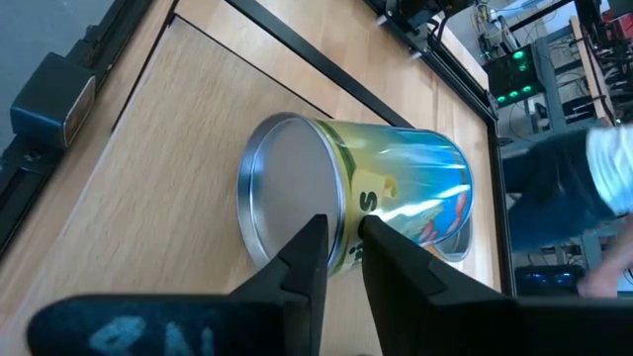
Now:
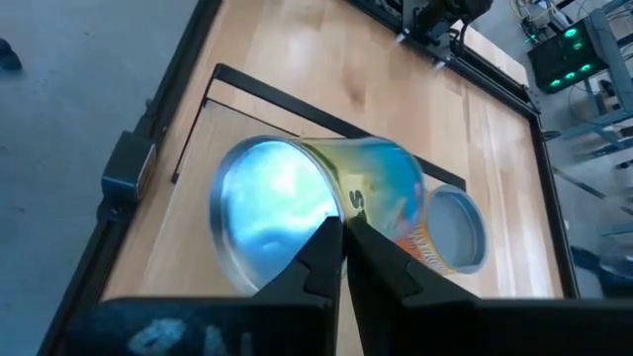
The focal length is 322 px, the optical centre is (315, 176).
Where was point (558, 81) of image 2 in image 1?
[503, 98]
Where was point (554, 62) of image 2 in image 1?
[502, 80]
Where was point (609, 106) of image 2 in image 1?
[540, 127]
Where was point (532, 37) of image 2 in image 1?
[486, 53]
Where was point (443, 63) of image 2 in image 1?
[419, 54]
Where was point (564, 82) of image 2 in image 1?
[508, 99]
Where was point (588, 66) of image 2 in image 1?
[529, 88]
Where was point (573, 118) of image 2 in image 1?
[511, 133]
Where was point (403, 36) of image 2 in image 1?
[384, 18]
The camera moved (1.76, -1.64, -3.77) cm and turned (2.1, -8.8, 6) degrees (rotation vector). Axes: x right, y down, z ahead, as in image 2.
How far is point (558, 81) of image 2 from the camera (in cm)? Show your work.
Same point in image 1: (503, 98)
Lens distortion: small
With the camera's turn undone = (503, 98) rotated by (-2.1, 8.8, -6) degrees = (564, 79)
Parallax in x = 564 - 558 = 6 px, too small to triangulate
Depth by eye ~ 320.5 cm
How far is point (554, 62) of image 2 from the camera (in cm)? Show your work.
Same point in image 1: (502, 80)
Lens distortion: small
With the camera's turn undone = (502, 80) rotated by (-2.1, 8.8, -6) degrees = (560, 60)
Parallax in x = 560 - 554 = 6 px, too small to triangulate
Depth by eye ~ 321.4 cm
